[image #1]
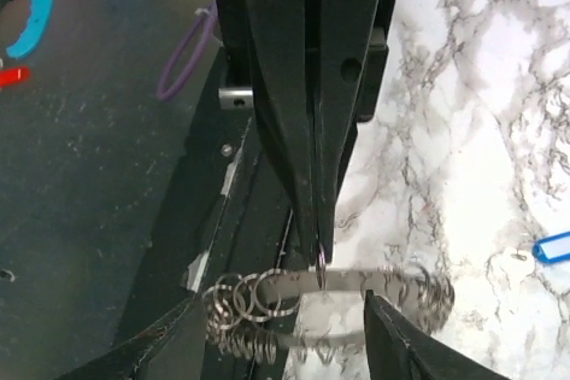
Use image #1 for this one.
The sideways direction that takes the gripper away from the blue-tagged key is left.
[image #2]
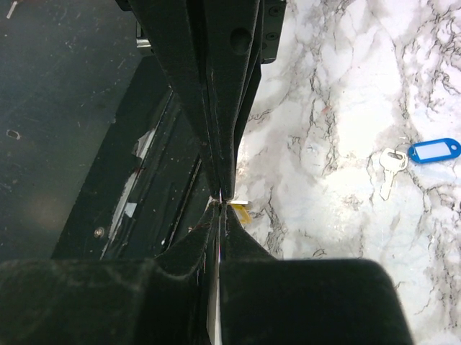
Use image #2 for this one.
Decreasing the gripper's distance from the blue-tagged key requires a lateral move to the right.
